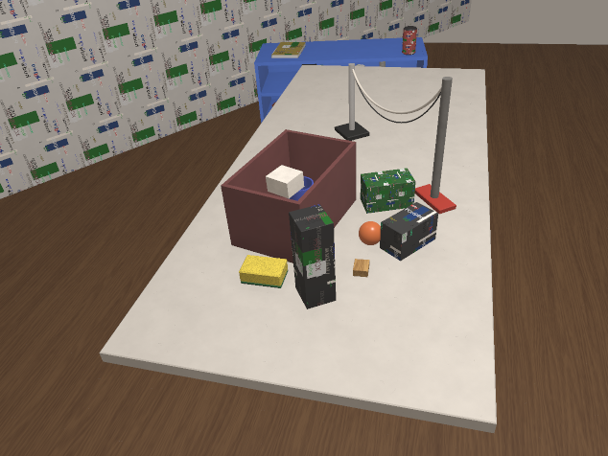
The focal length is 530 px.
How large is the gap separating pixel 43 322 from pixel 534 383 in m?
2.14

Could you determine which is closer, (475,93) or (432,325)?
(432,325)

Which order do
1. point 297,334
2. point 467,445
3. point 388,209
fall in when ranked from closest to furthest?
point 297,334
point 388,209
point 467,445

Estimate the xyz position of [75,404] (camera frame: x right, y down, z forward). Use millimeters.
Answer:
(-903, 698, 2053)

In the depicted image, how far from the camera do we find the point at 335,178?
1245 mm

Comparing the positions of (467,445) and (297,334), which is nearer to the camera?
(297,334)

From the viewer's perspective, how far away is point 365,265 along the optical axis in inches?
45.83

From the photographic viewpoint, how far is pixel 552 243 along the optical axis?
268.4 centimetres

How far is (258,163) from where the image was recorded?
1.29 meters

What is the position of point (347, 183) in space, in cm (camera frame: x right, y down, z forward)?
(10.9, -11.1, 132.6)

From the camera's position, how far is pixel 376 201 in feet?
4.40

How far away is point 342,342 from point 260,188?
1.585 ft

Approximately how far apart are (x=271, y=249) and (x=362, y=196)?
0.31 meters

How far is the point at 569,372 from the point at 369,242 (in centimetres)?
131.3

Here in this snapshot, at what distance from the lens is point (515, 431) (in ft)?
6.10

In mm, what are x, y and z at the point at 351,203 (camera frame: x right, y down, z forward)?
(124, -64, 1386)

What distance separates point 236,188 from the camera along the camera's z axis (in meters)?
1.17

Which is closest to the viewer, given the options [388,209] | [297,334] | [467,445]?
[297,334]

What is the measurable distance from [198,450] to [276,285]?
3.399 ft

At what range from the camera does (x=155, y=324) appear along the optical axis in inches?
42.57

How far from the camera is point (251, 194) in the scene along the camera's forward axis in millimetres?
1153

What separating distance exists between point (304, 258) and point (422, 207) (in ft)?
1.20
